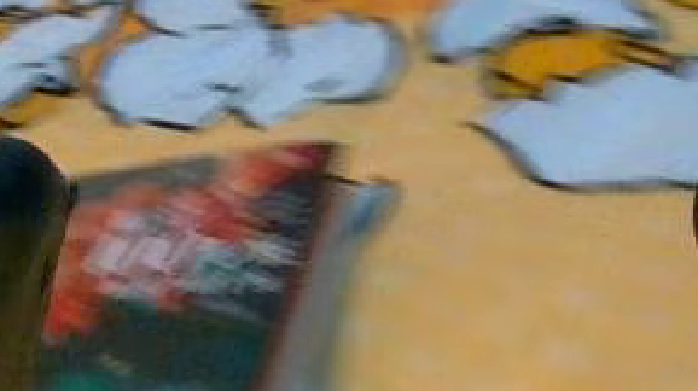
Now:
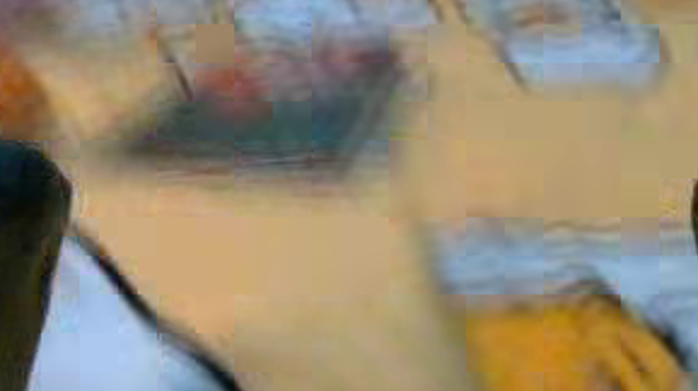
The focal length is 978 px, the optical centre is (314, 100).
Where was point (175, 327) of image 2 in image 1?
out of view
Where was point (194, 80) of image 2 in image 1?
hidden
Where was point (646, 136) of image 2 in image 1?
out of view
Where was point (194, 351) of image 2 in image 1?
out of view
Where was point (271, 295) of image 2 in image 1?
out of view
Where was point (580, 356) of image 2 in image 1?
out of view
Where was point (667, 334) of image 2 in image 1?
out of view
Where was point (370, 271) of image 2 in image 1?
out of view
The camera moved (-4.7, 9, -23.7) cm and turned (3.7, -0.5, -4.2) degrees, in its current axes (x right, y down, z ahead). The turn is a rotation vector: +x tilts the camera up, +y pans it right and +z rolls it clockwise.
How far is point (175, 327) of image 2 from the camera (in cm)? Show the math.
Match in image 1: out of view, so can't triangulate
Depth ~ 36.0 cm
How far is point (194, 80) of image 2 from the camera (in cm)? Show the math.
Match in image 1: hidden, so can't triangulate
Depth ~ 61.3 cm
